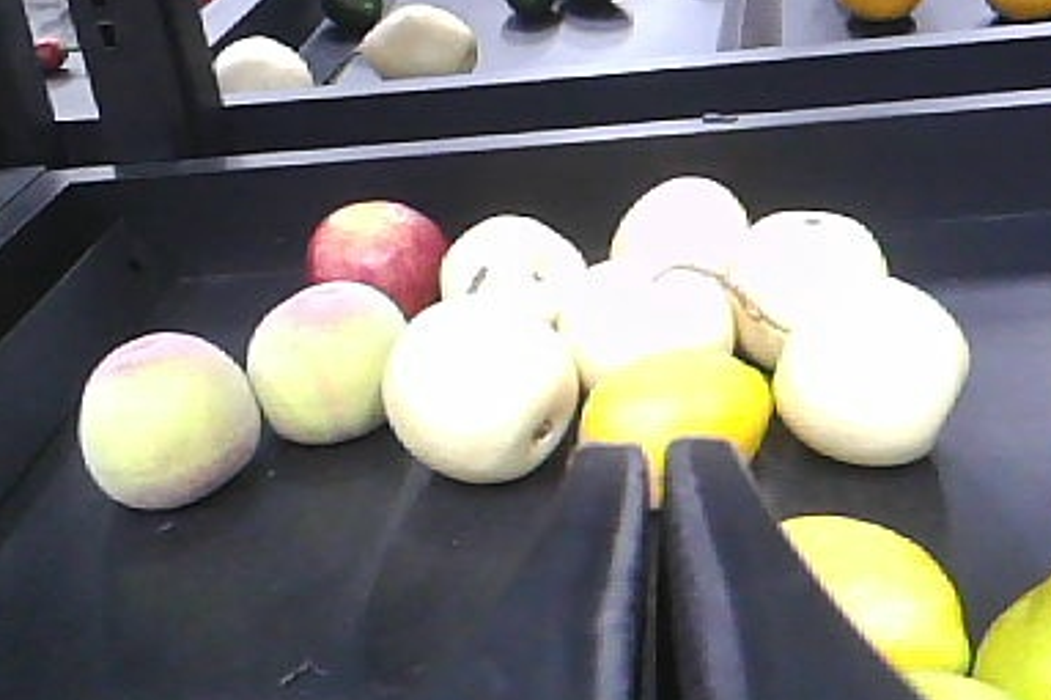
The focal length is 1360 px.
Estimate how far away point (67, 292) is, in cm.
76.9
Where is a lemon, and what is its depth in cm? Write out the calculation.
Location: (879, 575)
Edges: (815, 513), (965, 663)
Span in pixels = √((965 − 815)² + (663 − 513)²) = 212 px
True span ≈ 6.8 cm
Depth = focal length × true span ÷ span in pixels = 1360 × 6.8 ÷ 212 = 43.6 cm
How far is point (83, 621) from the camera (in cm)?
55.5
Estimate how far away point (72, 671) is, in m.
0.53
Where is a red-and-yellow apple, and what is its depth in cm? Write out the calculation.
Location: (166, 415)
Edges: (127, 343), (203, 495)
Span in pixels = √((203 − 127)² + (495 − 343)²) = 170 px
True span ≈ 7.8 cm
Depth = focal length × true span ÷ span in pixels = 1360 × 7.8 ÷ 170 = 62.4 cm
